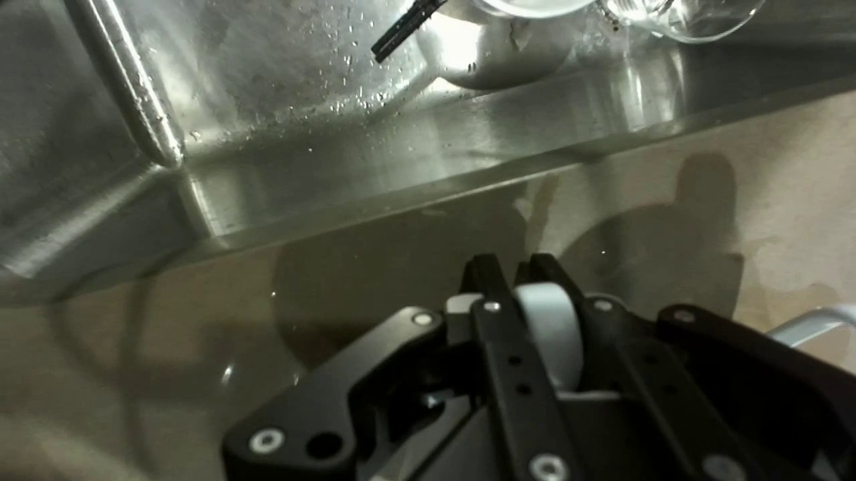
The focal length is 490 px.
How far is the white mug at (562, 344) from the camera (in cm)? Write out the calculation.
Actual size ≈ 2.9 cm
Edges: (537, 282), (578, 385)
Apparent size = √((578 - 537)² + (385 - 282)²) = 111 px
Distance = focal length × actual size / apparent size = 490 × 2.9 / 111 = 12.8 cm
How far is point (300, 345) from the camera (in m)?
0.182
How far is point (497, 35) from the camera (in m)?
0.323
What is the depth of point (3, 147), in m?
0.213
